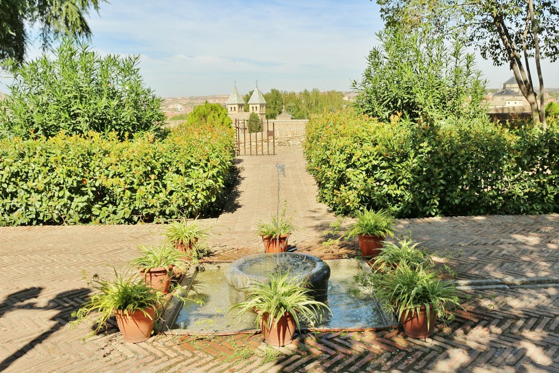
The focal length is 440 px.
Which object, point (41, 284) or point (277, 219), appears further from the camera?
point (277, 219)

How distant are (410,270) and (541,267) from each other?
2.48m

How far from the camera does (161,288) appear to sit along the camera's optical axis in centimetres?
495

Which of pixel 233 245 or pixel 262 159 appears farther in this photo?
pixel 262 159

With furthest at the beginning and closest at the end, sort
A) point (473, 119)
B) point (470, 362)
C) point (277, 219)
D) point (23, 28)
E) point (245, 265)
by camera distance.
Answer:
point (23, 28) > point (473, 119) > point (277, 219) > point (245, 265) > point (470, 362)

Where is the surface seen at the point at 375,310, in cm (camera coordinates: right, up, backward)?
(101, -130, -460)

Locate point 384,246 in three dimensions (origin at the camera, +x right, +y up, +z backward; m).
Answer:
(1.43, -0.82, -5.98)

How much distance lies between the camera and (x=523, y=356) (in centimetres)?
365

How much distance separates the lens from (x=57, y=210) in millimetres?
8477

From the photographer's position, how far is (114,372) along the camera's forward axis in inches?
138

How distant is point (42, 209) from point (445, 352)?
301 inches

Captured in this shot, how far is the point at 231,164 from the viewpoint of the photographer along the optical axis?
12.3m

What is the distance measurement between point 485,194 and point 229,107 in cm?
5693

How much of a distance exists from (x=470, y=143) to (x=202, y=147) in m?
5.08

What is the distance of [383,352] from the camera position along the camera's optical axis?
12.3 ft

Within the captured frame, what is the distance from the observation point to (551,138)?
827 centimetres

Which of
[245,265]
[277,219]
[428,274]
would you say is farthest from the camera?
[277,219]

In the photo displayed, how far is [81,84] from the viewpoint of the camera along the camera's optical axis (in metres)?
10.5

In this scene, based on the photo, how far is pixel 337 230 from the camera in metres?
7.55

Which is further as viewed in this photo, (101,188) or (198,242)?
(101,188)

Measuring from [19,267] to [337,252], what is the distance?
14.7 ft

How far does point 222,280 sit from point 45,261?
9.04 feet

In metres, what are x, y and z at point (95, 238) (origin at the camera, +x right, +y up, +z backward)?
(-3.14, -0.88, -7.50)
